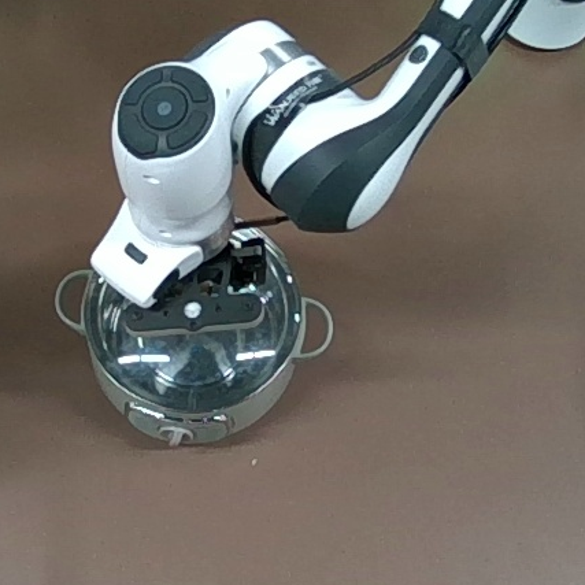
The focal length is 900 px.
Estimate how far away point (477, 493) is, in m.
1.047
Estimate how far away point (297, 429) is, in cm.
108.0
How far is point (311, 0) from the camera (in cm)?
129.4
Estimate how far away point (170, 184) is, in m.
0.624
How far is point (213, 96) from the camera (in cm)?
60.4
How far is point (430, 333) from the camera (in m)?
1.116
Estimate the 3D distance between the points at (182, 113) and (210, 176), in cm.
5.4
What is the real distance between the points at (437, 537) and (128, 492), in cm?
35.9
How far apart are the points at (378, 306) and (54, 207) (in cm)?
43.9
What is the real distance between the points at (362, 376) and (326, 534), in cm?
19.9
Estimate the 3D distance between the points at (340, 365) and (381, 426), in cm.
8.9
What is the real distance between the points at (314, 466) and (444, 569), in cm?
18.2
